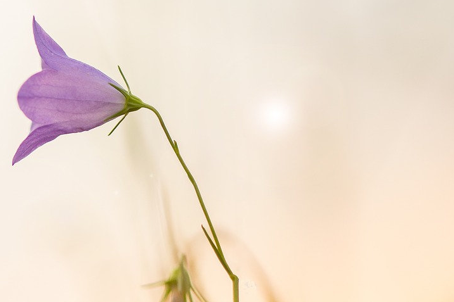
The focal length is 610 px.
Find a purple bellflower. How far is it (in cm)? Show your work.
Location: (68, 97)
Edge pixels: (19, 100), (139, 99)
Apparent size = sqrt((139 - 19)^2 + (100 - 99)^2) = 120 px
Physical size ≈ 1.9 cm
Distance = focal length * physical size / apparent size = 610 * 1.9 / 120 = 9.7 cm
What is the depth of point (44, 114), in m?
0.092
